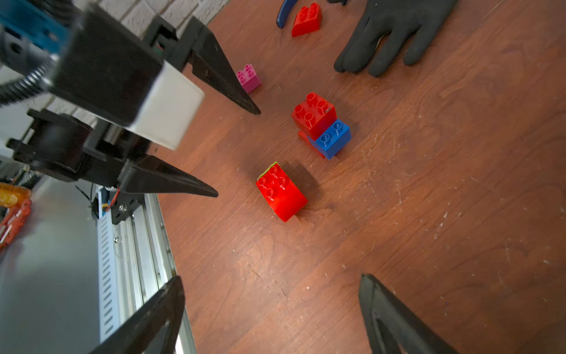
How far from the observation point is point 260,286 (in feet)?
0.68

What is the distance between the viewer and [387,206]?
0.18 metres

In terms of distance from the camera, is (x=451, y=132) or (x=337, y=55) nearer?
(x=451, y=132)

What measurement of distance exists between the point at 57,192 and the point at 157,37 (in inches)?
23.01

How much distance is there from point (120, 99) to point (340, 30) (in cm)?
31.1

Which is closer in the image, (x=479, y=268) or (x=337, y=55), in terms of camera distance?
(x=479, y=268)

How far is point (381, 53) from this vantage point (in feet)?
0.75

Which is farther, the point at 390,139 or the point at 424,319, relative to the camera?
the point at 390,139

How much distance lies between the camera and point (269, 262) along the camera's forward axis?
8.38 inches

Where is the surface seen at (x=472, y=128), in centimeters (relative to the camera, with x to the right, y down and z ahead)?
(17.9, -3.8, 17.7)

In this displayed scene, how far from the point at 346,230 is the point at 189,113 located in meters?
0.17

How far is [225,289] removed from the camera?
224 mm

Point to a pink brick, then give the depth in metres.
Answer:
[248,78], 0.313 metres

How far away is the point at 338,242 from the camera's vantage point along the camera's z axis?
19.1cm

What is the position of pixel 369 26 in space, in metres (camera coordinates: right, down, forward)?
(0.117, -0.165, 0.239)

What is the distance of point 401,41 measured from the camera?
22.5 cm

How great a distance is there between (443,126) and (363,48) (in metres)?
0.12

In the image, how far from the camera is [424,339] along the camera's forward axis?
0.06 metres
